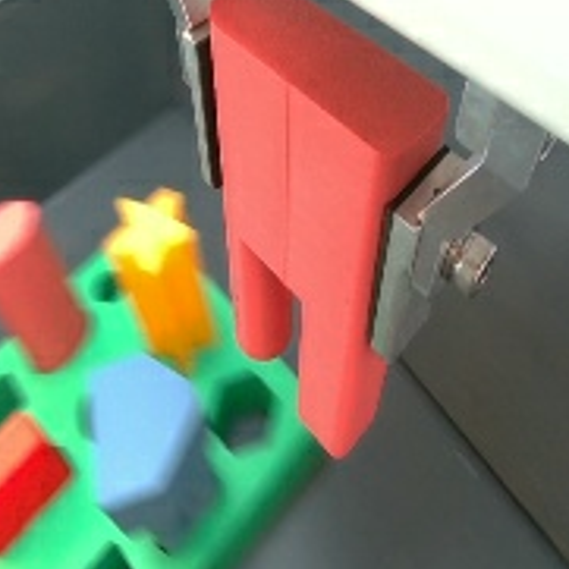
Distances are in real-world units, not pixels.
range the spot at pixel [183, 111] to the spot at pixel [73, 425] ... 33.8 cm
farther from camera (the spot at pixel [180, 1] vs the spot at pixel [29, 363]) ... The spot at pixel [29, 363]
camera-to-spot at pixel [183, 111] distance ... 60.9 cm
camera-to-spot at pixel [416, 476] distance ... 39.0 cm
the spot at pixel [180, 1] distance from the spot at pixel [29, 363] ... 32.4 cm
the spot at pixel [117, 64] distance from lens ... 55.4 cm
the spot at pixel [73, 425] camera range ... 37.5 cm
